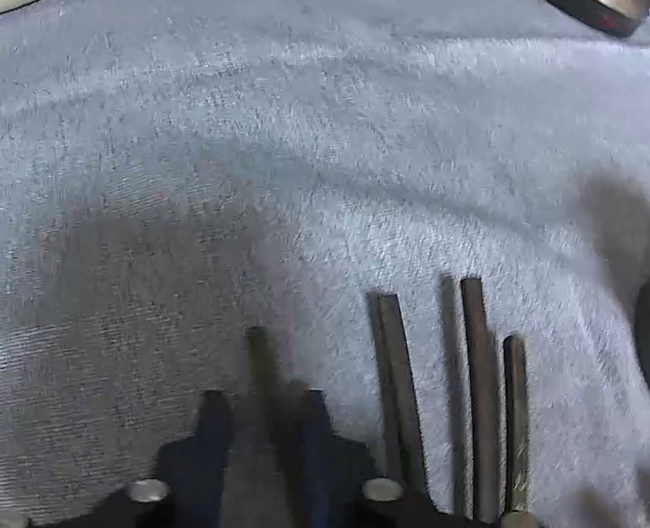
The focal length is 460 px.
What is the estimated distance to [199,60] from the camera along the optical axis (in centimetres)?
18.6

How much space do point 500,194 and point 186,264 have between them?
0.412 feet

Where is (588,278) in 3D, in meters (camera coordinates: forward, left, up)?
(0.167, -0.111, -0.004)

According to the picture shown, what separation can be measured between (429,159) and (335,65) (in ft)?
0.207

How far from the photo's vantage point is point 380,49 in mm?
207

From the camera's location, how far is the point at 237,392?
0.126 metres

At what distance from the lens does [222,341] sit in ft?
0.433

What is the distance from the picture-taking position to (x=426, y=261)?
0.155m

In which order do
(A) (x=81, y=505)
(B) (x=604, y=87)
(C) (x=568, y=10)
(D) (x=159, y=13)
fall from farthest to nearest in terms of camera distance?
(C) (x=568, y=10), (B) (x=604, y=87), (D) (x=159, y=13), (A) (x=81, y=505)

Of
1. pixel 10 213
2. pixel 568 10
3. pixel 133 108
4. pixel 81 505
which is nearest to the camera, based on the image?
pixel 81 505

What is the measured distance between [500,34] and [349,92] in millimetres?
130

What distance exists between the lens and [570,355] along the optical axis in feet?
0.492

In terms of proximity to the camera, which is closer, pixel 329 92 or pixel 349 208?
pixel 349 208

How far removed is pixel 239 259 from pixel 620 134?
0.756 feet

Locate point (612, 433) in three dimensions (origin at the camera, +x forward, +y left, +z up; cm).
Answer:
(13.9, -11.2, -6.1)

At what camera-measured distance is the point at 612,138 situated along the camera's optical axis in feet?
0.709

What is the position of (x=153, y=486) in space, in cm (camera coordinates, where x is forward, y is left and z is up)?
(7.4, 3.1, -4.2)

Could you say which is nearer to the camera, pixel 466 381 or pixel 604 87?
pixel 466 381

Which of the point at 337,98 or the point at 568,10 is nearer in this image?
the point at 337,98

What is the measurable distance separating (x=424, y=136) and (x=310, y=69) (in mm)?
59

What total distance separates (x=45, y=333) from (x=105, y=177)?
0.062m

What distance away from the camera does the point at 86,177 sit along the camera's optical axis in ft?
0.491

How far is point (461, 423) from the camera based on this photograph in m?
0.132
